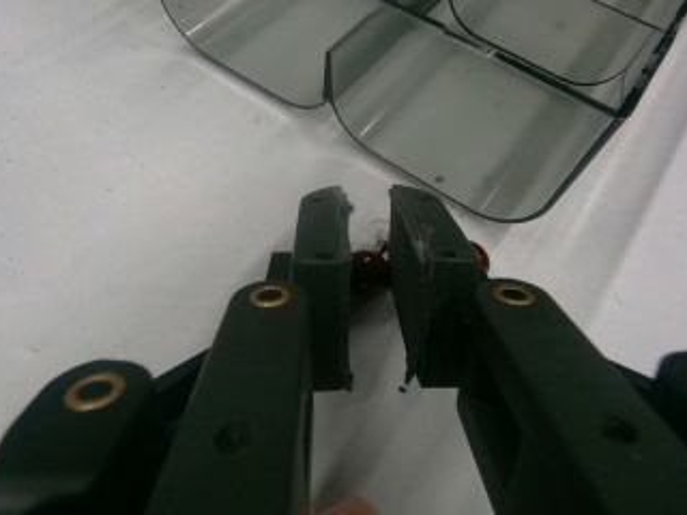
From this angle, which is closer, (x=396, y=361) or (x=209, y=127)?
(x=396, y=361)

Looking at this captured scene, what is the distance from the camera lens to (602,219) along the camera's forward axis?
124 mm

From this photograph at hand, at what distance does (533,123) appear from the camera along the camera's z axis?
0.447 feet

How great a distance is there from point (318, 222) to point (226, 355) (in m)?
0.036

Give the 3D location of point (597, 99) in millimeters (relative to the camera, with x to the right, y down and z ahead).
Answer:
(78, -48, 142)

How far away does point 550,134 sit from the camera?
0.442ft

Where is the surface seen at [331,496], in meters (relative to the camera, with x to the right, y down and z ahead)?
(-0.002, 0.047, 0.090)

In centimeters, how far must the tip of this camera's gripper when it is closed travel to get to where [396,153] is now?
3.3

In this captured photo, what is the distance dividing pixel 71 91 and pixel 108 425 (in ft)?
0.375

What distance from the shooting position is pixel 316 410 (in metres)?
0.097

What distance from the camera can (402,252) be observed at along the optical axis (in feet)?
0.300

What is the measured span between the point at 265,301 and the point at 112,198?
2.66 inches

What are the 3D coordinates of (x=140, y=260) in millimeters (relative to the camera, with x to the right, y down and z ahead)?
(-48, 1, 110)

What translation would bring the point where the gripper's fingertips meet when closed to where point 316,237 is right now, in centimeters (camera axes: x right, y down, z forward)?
(-0.9, 0.1, -2.3)

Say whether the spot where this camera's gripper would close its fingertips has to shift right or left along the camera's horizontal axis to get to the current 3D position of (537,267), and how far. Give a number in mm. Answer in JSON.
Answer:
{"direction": "right", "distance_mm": 44}

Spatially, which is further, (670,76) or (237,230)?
(670,76)

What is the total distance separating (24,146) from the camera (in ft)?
0.401

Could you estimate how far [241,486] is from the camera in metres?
0.045

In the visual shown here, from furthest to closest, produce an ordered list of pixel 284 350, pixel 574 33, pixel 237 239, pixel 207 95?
pixel 574 33, pixel 207 95, pixel 237 239, pixel 284 350

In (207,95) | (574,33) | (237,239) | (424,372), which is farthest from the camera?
(574,33)

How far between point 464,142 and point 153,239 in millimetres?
87

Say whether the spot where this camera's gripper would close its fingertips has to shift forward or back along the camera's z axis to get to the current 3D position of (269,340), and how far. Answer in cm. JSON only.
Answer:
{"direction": "back", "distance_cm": 4.4}

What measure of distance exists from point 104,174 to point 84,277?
0.096ft

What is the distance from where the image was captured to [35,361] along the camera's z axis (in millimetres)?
98

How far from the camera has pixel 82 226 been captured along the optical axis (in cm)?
11.3

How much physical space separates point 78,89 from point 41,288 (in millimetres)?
63

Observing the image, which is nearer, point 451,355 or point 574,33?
point 451,355
